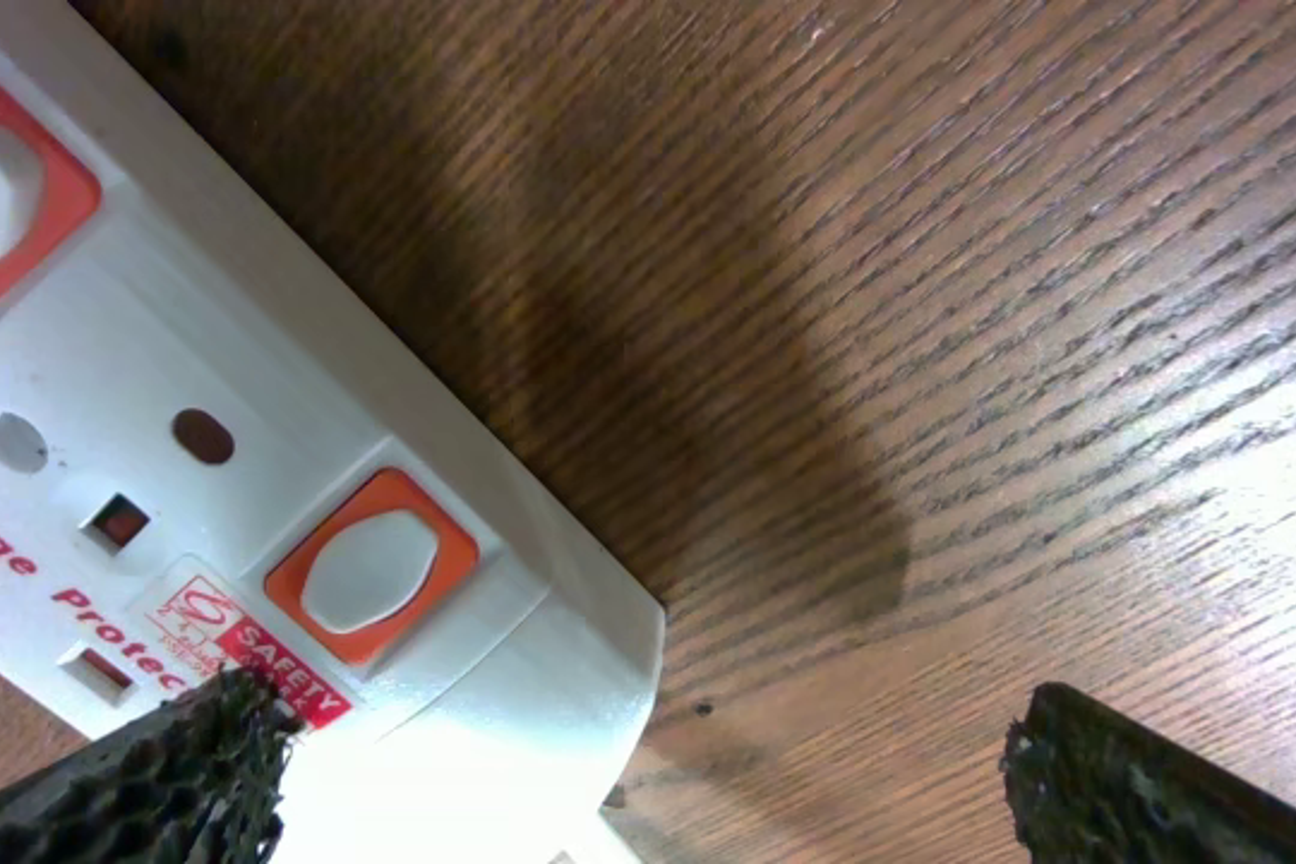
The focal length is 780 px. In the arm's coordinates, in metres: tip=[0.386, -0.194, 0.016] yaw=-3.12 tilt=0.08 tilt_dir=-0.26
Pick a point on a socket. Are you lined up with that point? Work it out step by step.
Socket: at (181, 382)
Going straight down, the gripper lands at: (658, 673)
Error right in the image ≈ -0.050 m
Error up in the image ≈ 0.041 m
Image right, in the arm's axes = (cos(yaw), sin(yaw)) = (cos(-3.12), sin(-3.12)) = (-1.000, -0.022)
Image up, in the arm's axes = (-sin(yaw), cos(yaw)) = (0.022, -1.000)
Move = error right × image right + error up × image up = -0.050 × (-1.000, -0.022) + 0.041 × (0.022, -1.000) = (0.051, -0.040) m
Goal = tip + move = (0.386, -0.194) + (0.051, -0.040) = (0.437, -0.234) m
Distance to move = √(0.051² + (-0.040)²) = 0.065 m
Lined up (within 0.02 m)? 0.065 ≥ 0.02, so no
